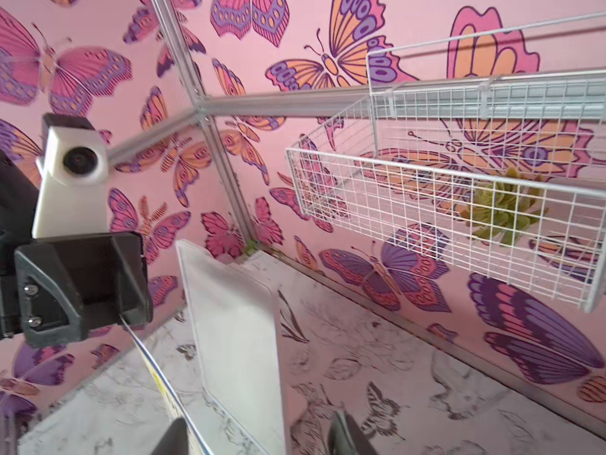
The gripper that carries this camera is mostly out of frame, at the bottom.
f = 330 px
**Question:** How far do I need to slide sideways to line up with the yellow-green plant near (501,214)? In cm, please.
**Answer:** Close to 20.7 centimetres right.

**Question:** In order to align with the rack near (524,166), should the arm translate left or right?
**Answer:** Right, as far as I can tell.

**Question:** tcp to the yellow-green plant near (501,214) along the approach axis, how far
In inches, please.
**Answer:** Close to 8.0 inches.

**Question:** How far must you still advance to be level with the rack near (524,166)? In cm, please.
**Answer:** 29.7 centimetres from the fingertips.

